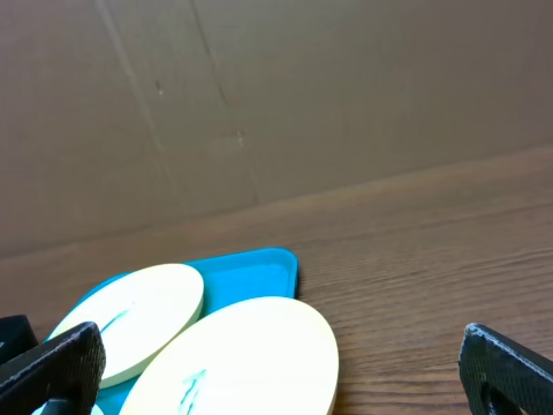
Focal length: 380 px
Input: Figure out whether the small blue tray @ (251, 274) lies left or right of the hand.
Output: left
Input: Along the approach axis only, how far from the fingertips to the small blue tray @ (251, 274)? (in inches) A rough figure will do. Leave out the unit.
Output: 12
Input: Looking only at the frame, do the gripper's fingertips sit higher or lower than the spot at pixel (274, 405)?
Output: higher
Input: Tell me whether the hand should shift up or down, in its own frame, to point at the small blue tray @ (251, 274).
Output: down
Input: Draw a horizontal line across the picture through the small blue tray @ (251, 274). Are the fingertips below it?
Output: yes
